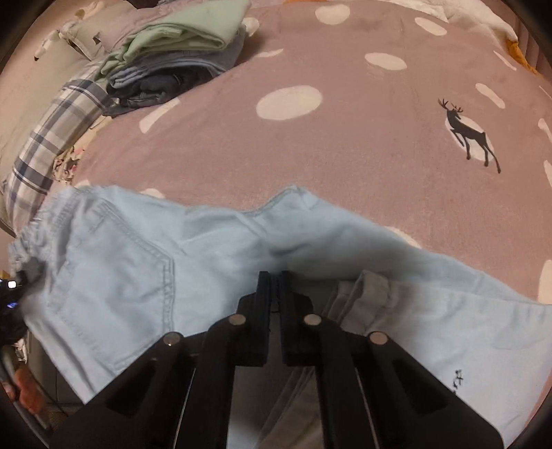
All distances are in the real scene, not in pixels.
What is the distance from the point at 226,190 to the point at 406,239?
0.13 m

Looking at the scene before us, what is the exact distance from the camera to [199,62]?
22.4cm

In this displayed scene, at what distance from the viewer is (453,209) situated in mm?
109

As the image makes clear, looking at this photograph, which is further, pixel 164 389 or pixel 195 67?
pixel 195 67

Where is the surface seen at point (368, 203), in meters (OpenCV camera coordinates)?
(0.059, -0.014, 0.126)

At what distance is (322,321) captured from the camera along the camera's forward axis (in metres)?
0.07

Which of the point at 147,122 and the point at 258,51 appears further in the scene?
the point at 258,51

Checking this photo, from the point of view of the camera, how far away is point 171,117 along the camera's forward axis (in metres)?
0.22

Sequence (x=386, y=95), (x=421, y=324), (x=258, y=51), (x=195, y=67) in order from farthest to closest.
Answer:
(x=258, y=51), (x=195, y=67), (x=386, y=95), (x=421, y=324)

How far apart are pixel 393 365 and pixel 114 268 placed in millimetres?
177

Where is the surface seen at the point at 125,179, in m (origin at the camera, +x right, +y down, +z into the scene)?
(-0.171, -0.052, 0.189)

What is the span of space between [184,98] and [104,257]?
234 millimetres

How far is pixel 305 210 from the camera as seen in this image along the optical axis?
0.361 feet

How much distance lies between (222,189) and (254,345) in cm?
11.4

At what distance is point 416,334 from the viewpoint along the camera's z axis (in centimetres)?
7.9

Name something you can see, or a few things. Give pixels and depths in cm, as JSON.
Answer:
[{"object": "mauve spotted bedspread", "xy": [311, 145], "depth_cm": 15.5}]

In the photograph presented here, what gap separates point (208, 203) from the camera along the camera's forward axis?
0.14 metres

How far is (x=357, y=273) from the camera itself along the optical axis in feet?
0.33
